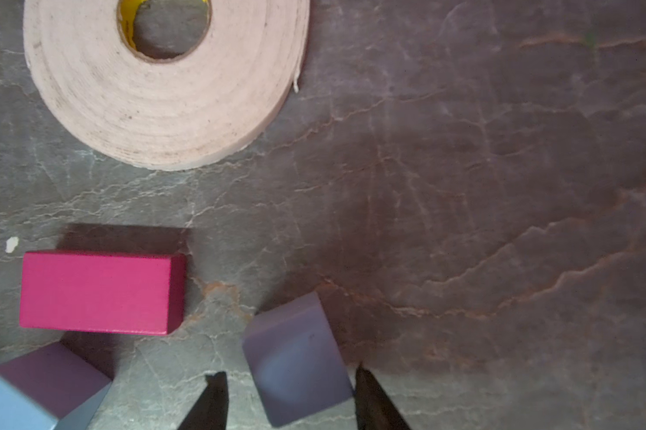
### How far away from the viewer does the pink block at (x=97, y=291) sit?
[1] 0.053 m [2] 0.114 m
2

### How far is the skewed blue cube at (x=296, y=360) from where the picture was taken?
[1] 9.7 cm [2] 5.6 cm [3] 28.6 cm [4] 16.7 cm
1

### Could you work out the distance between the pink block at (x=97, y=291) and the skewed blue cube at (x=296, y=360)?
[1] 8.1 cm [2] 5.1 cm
1

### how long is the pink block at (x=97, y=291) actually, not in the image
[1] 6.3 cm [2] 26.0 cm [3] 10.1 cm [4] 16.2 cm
1

